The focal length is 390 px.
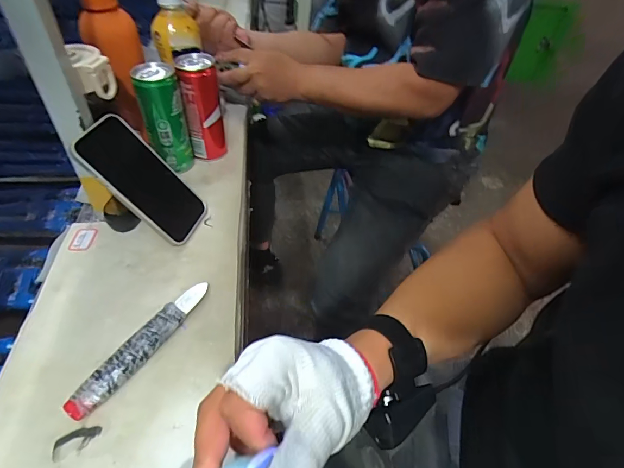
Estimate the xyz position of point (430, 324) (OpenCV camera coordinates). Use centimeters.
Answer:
(10.2, 7.8, 33.8)

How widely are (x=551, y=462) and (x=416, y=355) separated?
10.8 centimetres

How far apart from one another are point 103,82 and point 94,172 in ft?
0.38

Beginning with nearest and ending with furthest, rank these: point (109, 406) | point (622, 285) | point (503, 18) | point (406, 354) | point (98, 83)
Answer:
point (622, 285) < point (406, 354) < point (109, 406) < point (98, 83) < point (503, 18)

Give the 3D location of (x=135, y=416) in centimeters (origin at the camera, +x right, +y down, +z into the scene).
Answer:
(-15.8, 16.4, 35.3)

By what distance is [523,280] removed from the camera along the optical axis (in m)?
0.38

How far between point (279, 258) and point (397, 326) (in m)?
0.98

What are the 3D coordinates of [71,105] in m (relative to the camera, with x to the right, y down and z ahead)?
(-0.256, -0.137, 0.420)

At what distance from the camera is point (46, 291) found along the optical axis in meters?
0.43

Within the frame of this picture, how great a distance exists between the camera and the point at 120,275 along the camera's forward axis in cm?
45.3

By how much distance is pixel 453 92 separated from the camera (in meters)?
0.62

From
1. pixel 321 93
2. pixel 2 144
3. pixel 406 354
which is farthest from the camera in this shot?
pixel 2 144

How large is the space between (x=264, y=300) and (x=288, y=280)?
0.338 feet

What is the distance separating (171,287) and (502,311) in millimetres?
345

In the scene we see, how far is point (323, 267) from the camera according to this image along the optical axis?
28.48 inches

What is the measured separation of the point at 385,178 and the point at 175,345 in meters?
0.52

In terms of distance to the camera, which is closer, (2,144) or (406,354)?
(406,354)

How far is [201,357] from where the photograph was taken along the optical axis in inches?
15.56

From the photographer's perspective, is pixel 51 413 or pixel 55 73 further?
pixel 55 73

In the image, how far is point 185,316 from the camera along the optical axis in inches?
16.35

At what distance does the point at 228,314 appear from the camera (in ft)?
1.42

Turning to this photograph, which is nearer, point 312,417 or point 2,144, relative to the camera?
point 312,417

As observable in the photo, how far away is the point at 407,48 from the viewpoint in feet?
2.20
